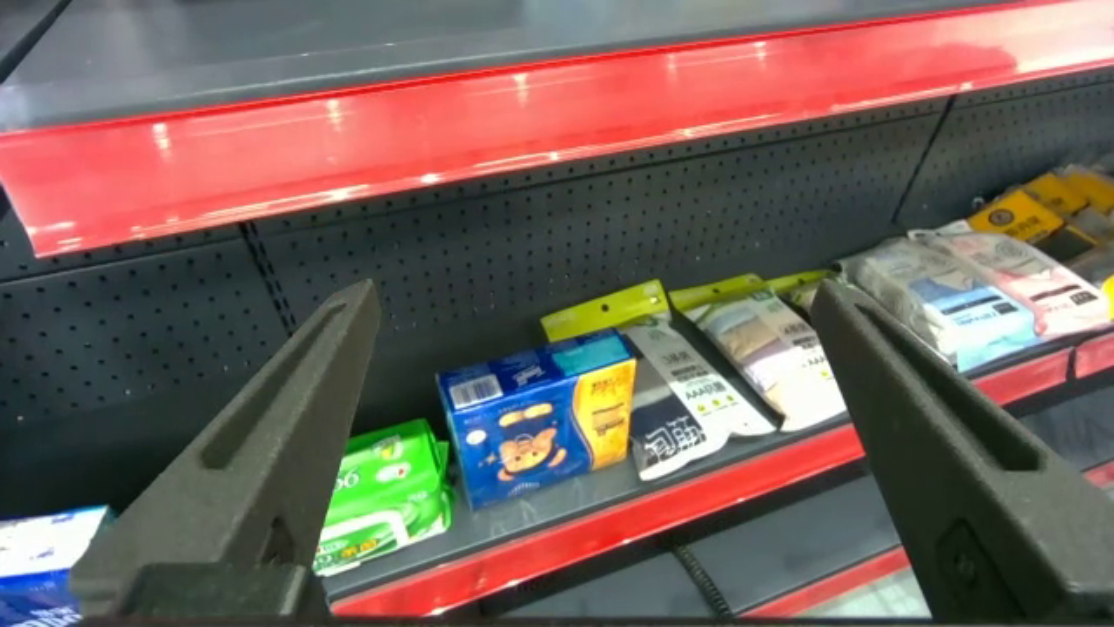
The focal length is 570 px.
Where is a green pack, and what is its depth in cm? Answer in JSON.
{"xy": [387, 497], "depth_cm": 44.3}
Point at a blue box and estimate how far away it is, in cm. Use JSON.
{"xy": [530, 410], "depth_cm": 46.4}
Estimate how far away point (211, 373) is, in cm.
58.4
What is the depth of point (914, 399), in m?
0.095
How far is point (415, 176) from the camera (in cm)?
22.5
